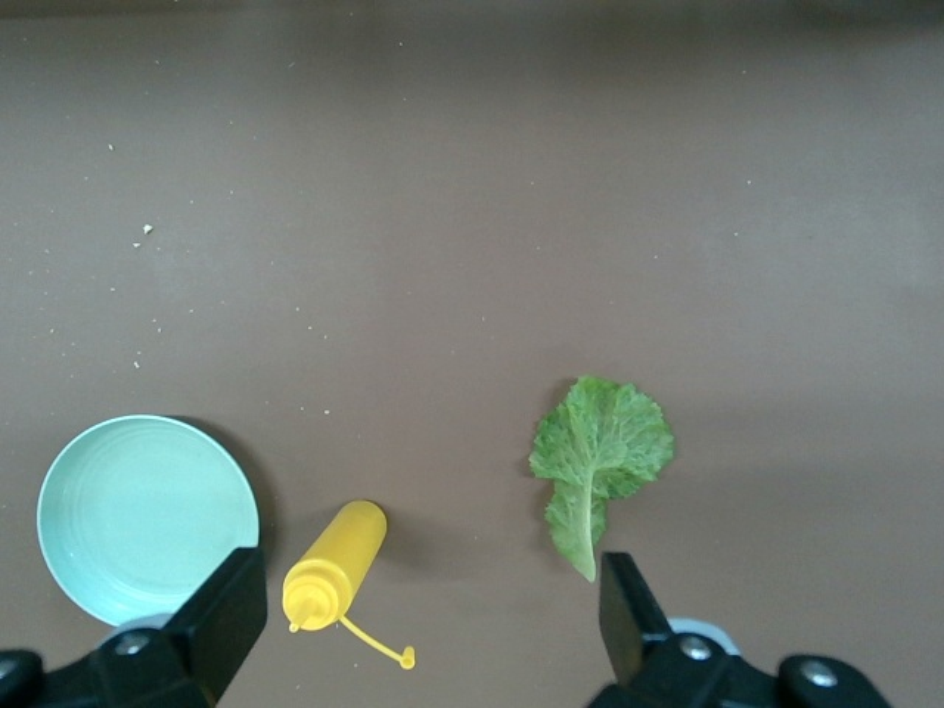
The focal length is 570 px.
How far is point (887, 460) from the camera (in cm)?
51.0
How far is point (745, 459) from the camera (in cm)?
51.3
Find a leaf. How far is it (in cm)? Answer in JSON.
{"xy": [599, 462], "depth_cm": 49.3}
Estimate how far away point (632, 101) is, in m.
0.490
